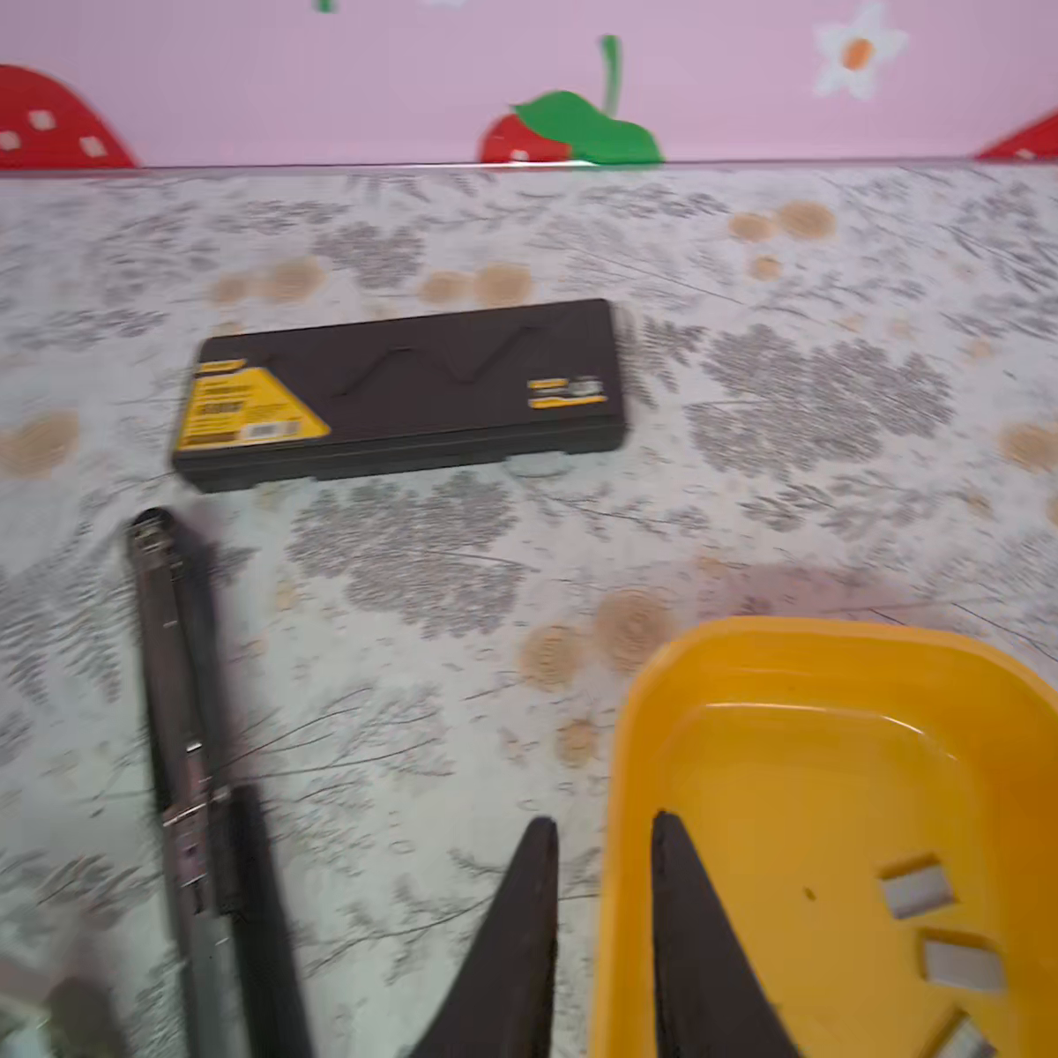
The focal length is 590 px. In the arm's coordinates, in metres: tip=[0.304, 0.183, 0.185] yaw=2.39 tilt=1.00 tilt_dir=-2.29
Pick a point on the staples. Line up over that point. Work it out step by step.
Staples: at (915, 887)
Where the gripper would land: (617, 870)
Offset right in the picture ≈ 0.114 m
Offset up in the picture ≈ -0.005 m
Picture right, in the arm's axes = (cos(yaw), sin(yaw)) = (cos(2.39), sin(2.39)) = (-0.731, 0.683)
Picture up, in the arm's axes = (-sin(yaw), cos(yaw)) = (-0.683, -0.731)
Move = offset right · picture right + offset up · picture up = 0.114 · (-0.731, 0.683) + (-0.005) · (-0.683, -0.731) = (-0.080, 0.082) m
Target = tip + move = (0.304, 0.183) + (-0.080, 0.082) = (0.224, 0.265) m
Distance to move = √((-0.080)² + 0.082²) = 0.115 m
Already lined up (within 0.02 m)? 0.115 ≥ 0.02, so no
